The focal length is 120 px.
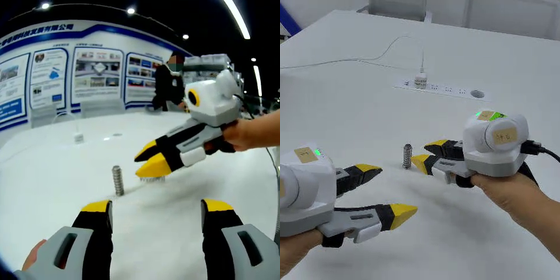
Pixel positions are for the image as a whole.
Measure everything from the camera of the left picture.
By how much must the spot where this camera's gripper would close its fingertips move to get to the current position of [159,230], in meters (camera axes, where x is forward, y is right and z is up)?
(0.024, 0.006, -0.063)

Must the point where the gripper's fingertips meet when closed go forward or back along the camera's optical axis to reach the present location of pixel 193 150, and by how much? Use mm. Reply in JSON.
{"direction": "forward", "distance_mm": 32}

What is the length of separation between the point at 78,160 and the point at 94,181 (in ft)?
0.386

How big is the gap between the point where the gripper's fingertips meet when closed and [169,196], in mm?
102

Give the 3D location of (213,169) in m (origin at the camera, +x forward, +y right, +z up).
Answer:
(0.273, 0.189, -0.077)

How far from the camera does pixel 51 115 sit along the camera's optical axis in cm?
146.5

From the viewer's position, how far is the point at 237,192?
7.07 inches

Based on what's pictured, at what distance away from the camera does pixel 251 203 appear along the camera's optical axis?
0.142 metres

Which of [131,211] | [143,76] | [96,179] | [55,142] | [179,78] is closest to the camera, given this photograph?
[131,211]

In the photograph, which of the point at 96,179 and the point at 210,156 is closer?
the point at 96,179

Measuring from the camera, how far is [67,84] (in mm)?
1627

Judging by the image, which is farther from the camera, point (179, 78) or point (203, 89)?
point (179, 78)

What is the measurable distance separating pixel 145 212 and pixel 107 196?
73 mm

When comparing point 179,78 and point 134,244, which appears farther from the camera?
point 179,78

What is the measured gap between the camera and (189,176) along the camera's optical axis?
0.255 metres

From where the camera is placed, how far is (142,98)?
2.528 meters

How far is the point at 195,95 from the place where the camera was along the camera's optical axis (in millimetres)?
151

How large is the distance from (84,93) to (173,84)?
4.706 ft

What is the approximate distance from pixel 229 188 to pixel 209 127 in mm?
156

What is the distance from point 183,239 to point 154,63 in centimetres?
294.1

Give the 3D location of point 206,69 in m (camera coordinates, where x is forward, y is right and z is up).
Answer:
(2.252, 1.510, 1.699)

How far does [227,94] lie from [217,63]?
2.619 metres

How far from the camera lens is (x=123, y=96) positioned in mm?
2287

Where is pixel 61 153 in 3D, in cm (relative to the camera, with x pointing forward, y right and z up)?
(35.6, -26.6, -4.1)

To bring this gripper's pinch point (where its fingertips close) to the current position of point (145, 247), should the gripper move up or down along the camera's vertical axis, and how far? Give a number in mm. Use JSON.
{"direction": "down", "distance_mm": 72}

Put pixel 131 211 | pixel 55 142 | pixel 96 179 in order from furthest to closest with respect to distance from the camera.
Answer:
pixel 55 142, pixel 96 179, pixel 131 211

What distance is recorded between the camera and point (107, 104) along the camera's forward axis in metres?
1.106
